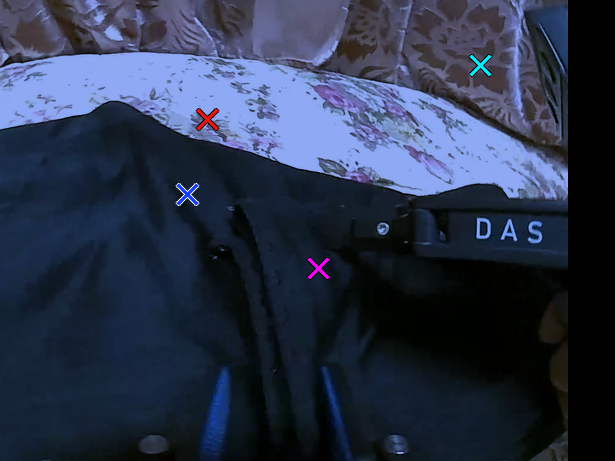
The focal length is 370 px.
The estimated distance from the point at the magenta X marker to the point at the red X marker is 20.2 cm.
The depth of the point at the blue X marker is 18.3 cm.
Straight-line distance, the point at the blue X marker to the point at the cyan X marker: 58.0 cm.
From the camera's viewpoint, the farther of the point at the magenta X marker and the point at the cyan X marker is the point at the cyan X marker.
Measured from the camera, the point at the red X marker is 30.2 cm away.
